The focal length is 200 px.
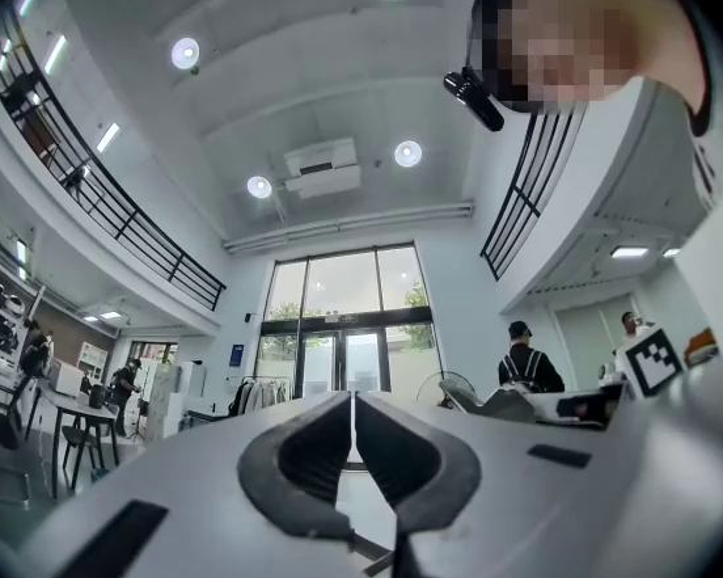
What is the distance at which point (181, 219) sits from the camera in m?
3.275

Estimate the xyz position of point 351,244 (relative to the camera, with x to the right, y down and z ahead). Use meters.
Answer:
(-0.231, -1.074, 4.675)

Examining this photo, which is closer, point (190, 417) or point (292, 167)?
point (190, 417)

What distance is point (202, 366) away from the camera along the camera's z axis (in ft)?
10.856

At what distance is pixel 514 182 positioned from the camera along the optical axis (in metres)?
2.441

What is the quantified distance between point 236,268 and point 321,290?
256.8 cm

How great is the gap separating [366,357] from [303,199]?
165.52 inches

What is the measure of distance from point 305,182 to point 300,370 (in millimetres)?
3874

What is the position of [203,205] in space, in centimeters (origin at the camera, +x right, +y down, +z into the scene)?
(-382.1, -208.0, 379.9)

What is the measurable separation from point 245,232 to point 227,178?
1.595m

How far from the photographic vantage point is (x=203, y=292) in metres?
3.826

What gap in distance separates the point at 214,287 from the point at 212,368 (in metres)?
1.953

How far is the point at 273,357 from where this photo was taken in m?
3.719

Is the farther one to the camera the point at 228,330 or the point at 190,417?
the point at 228,330

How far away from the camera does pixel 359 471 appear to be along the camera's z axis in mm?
2504

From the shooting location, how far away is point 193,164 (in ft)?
10.892

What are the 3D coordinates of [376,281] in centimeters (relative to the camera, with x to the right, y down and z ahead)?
(33.0, -17.2, 430.1)

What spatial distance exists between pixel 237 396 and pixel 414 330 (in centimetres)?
343.7

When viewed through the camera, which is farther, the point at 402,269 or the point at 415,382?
the point at 402,269

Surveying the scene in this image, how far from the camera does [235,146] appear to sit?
140.51 inches

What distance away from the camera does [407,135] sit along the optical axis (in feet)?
12.280
